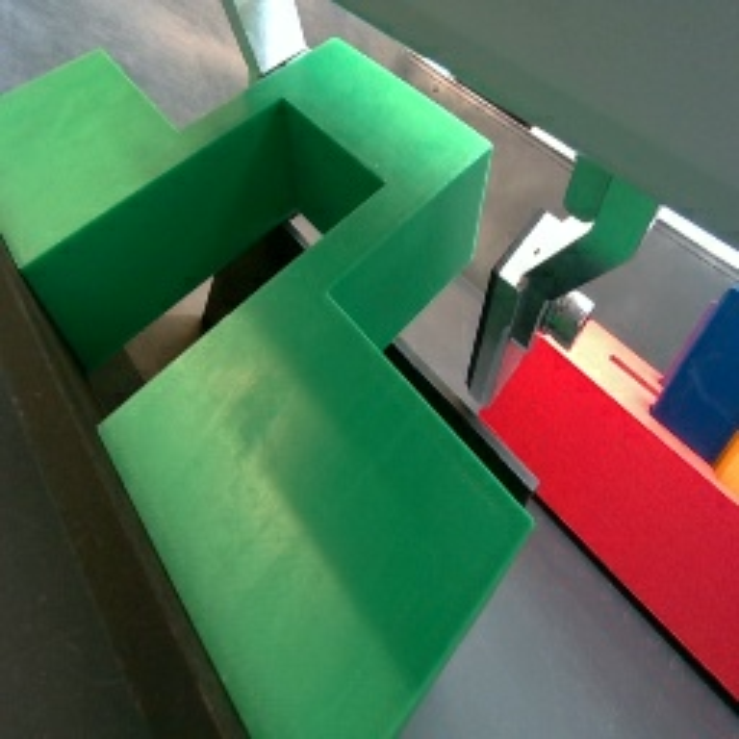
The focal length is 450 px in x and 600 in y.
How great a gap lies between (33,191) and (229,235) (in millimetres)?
50

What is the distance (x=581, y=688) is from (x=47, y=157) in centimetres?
19.7

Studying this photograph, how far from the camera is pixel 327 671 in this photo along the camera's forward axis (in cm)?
6.6

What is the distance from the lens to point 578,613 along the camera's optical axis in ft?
0.581

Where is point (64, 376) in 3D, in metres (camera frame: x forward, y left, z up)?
(0.076, 0.051, -0.001)

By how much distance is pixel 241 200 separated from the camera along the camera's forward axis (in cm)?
13.8

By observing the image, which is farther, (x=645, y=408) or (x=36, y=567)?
(x=645, y=408)

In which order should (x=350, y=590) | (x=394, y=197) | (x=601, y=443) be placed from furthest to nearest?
(x=601, y=443)
(x=394, y=197)
(x=350, y=590)

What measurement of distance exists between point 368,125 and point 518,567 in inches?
5.37

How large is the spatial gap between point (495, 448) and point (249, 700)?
0.069 metres

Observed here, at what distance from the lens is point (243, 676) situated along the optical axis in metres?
0.065

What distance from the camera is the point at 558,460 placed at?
0.715 ft

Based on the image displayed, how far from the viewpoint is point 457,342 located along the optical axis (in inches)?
13.86

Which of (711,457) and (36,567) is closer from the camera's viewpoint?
(36,567)

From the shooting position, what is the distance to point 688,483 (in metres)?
0.189

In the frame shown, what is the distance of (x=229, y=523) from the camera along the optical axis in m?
0.075

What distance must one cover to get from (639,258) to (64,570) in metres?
0.524

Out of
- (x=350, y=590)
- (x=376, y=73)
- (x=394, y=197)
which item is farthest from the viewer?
(x=376, y=73)

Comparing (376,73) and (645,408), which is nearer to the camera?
(376,73)

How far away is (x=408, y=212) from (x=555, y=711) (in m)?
0.119

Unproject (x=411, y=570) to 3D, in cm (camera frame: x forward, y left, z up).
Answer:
(7.2, -0.8, -2.4)

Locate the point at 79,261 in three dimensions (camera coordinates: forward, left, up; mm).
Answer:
(104, 65, 19)

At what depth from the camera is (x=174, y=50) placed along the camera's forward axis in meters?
0.299
